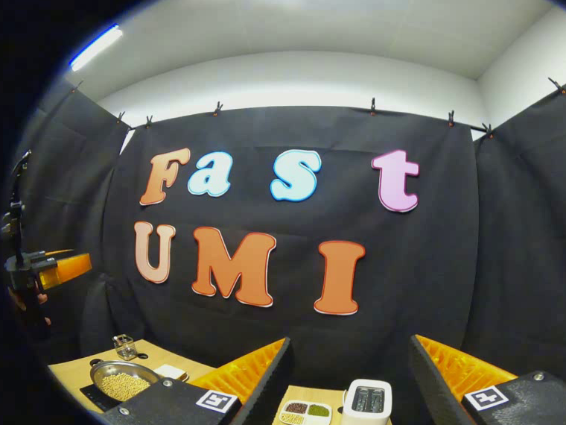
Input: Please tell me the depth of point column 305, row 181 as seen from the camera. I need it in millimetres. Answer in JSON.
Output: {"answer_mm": 902}
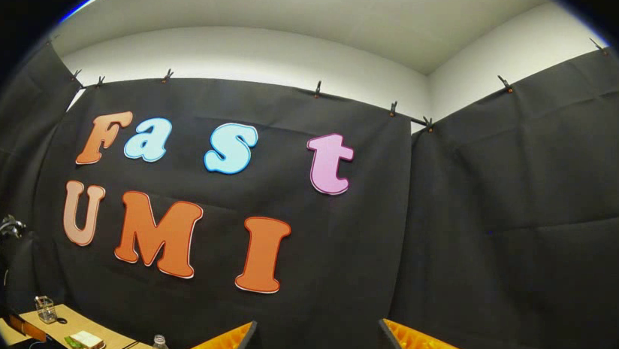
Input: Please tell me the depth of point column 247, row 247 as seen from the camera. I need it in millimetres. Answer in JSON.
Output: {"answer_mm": 764}
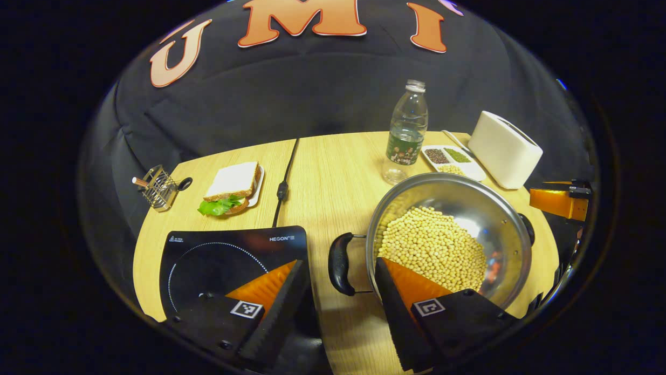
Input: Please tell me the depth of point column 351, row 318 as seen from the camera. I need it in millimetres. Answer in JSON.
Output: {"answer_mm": 154}
